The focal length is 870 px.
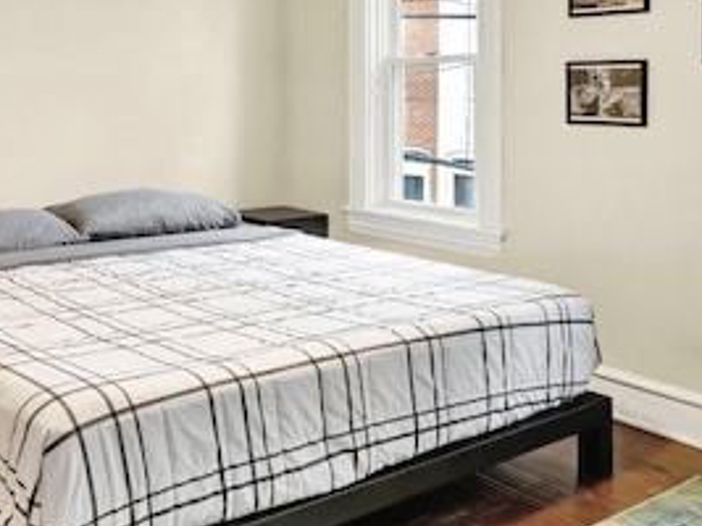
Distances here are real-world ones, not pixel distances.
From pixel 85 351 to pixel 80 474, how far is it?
0.49 m

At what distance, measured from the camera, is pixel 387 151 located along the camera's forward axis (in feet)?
15.5

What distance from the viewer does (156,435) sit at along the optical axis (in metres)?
1.96

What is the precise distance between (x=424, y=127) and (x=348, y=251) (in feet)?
3.80

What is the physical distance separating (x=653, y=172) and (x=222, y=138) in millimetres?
2244

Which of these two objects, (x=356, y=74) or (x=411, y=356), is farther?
(x=356, y=74)

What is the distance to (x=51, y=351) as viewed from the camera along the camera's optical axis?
87.5 inches

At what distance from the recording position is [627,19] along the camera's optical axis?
11.7 ft

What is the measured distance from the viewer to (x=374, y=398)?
8.00 feet

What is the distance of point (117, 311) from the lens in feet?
8.75

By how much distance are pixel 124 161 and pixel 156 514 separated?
272 cm

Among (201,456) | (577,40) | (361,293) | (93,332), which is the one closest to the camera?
(201,456)

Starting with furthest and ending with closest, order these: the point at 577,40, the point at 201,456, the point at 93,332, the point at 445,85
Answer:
the point at 445,85 > the point at 577,40 > the point at 93,332 > the point at 201,456

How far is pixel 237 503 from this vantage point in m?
2.15

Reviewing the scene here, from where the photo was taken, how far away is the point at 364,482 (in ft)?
8.04

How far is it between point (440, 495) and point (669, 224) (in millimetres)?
1395

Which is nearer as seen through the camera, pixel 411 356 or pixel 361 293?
pixel 411 356

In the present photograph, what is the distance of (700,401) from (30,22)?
10.5 feet

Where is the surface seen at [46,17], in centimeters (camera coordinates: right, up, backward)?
(-147, 118, -392)

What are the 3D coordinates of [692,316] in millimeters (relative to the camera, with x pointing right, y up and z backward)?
(1221, -164, -3586)

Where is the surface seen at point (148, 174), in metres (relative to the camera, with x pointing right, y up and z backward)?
(-1.07, 0.46, -4.49)

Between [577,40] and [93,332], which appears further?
[577,40]

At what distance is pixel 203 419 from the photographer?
205 centimetres
